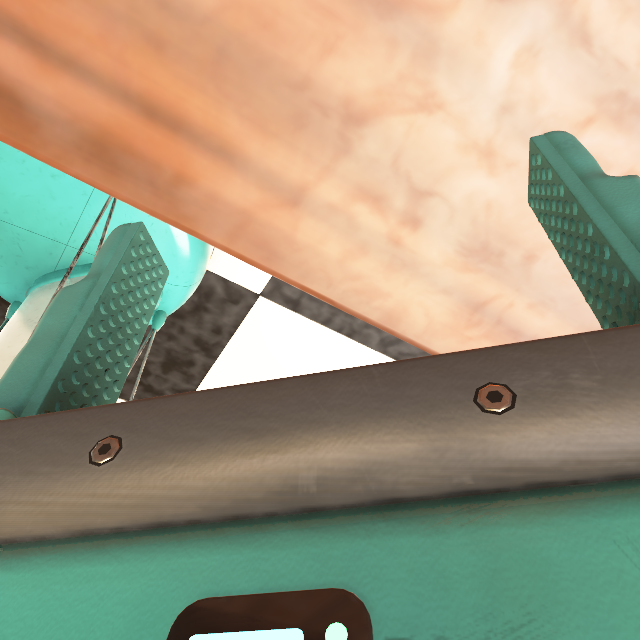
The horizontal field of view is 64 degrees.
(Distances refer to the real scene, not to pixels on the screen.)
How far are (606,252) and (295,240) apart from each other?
246mm

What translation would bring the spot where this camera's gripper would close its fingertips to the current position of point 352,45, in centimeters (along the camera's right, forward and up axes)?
(1.3, 10.5, 10.5)

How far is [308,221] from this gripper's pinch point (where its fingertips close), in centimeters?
17.3

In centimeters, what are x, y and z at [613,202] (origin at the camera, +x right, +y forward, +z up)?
(5.9, 10.2, 2.4)

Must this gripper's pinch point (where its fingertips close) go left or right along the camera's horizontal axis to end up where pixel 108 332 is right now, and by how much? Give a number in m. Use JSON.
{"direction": "left", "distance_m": 0.056}

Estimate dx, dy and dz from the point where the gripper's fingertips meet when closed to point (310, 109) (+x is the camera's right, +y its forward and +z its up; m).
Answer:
(-0.008, 0.126, 0.082)

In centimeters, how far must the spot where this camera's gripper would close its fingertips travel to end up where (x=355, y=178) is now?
16.0

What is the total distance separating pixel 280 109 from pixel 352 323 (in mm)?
1141

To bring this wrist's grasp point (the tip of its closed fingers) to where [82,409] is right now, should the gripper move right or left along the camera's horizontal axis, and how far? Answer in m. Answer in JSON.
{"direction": "left", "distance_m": 0.038}

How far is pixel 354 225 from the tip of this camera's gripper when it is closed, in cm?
17.4

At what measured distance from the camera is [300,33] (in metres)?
0.25

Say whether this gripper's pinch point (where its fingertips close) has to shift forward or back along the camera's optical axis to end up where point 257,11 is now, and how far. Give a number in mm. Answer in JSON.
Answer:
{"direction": "forward", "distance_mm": 96}

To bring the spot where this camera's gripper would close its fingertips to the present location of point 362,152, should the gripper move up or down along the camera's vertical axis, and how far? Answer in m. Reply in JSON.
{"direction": "up", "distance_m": 0.064}

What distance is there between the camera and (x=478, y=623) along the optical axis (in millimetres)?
42

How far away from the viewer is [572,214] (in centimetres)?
10.9

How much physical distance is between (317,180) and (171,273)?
0.82m

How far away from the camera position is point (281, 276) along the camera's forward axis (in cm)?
34.9

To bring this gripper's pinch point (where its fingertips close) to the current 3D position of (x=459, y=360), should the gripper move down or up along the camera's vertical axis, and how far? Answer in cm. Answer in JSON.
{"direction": "down", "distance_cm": 3.7}

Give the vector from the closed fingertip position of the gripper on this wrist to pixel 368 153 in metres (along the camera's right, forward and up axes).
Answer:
(0.024, 0.141, 0.063)

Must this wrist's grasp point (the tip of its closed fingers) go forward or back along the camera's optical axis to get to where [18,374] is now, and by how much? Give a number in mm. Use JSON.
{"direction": "back", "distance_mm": 42}
